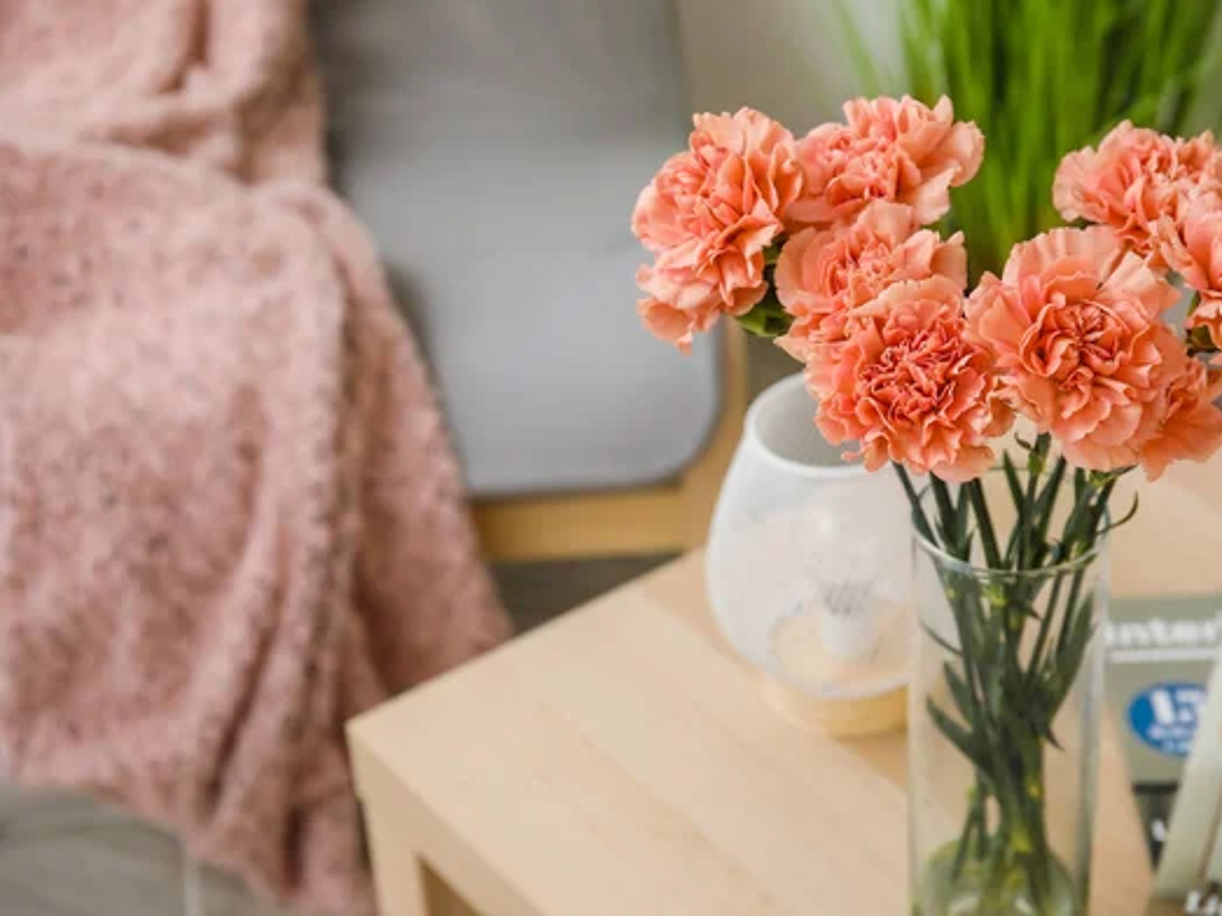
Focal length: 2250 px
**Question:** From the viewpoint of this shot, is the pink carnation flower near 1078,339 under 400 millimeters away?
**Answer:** no

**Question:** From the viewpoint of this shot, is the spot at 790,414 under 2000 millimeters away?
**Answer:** yes

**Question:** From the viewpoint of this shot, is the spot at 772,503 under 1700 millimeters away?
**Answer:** yes

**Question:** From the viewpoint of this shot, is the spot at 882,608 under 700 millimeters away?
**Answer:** no

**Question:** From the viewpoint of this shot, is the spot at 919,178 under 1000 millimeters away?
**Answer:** yes

